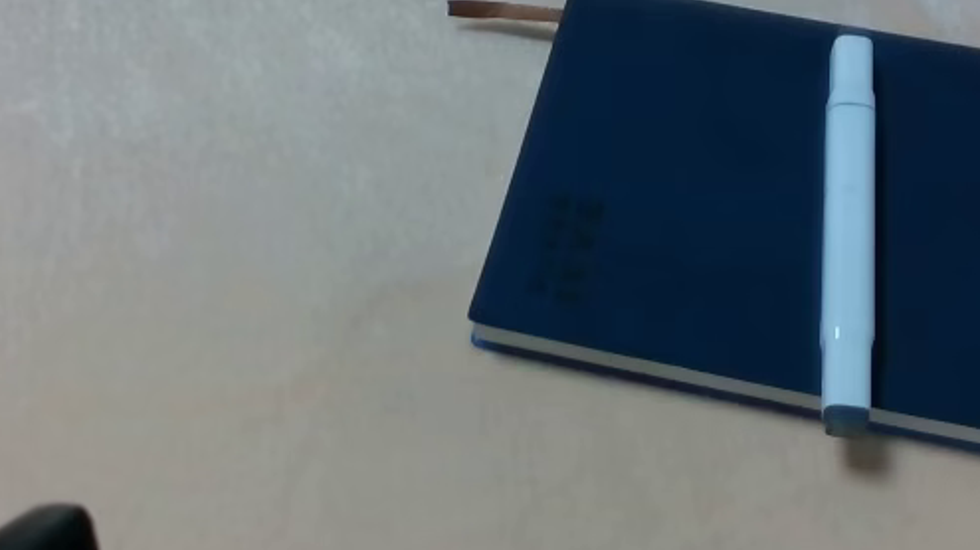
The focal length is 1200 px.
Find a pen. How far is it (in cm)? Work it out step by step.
Location: (846, 226)
Opposite edges: (822, 235), (874, 235)
Apparent size = 874 - 822 = 52 px
True size ≈ 1.6 cm
Distance from the camera = focal length · true size / apparent size = 1200 · 1.6 / 52 = 36.9 cm
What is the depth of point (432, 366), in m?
0.38
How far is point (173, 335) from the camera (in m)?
0.38
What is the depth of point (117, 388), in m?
0.37
